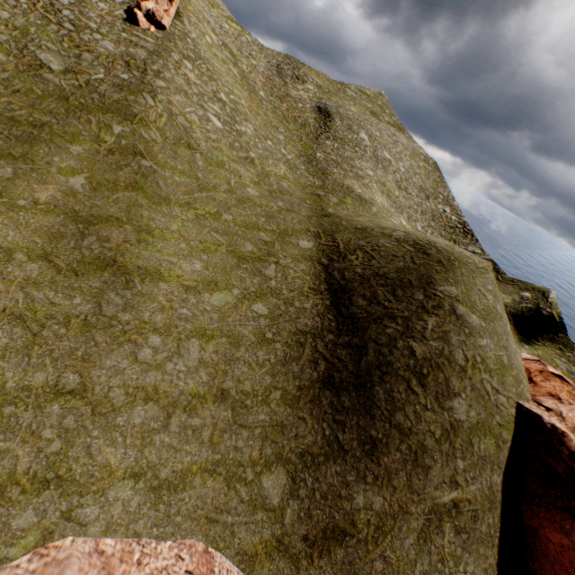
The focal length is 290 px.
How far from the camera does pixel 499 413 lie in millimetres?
17406

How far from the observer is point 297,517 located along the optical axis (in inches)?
519

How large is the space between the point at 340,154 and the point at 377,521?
119 feet

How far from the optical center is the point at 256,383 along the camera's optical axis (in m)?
15.6

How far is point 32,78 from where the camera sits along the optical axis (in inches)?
765

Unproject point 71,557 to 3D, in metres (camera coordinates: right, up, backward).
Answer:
(-7.32, -9.14, -9.73)

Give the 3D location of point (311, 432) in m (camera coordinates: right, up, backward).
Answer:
(1.23, -7.48, -14.82)

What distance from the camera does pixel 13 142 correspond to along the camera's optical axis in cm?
1662

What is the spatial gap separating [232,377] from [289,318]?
497 cm

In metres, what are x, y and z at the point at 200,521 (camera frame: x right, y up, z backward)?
(-3.64, -9.84, -12.09)

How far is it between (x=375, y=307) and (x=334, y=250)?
591 centimetres

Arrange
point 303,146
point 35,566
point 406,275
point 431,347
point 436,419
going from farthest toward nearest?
1. point 303,146
2. point 406,275
3. point 431,347
4. point 436,419
5. point 35,566

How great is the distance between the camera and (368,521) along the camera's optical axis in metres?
13.5

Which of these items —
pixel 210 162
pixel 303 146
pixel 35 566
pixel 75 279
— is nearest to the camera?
pixel 35 566

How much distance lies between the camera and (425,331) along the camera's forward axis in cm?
1717

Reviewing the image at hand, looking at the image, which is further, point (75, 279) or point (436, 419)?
point (436, 419)

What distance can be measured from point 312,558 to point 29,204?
22.1 meters

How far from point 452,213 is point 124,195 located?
45.9 metres

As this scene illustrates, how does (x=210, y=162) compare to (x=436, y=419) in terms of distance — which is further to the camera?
(x=210, y=162)

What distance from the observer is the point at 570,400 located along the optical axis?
20016 mm

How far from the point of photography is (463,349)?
676 inches

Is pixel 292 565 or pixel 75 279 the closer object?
pixel 292 565

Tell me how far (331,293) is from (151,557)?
49.8 feet
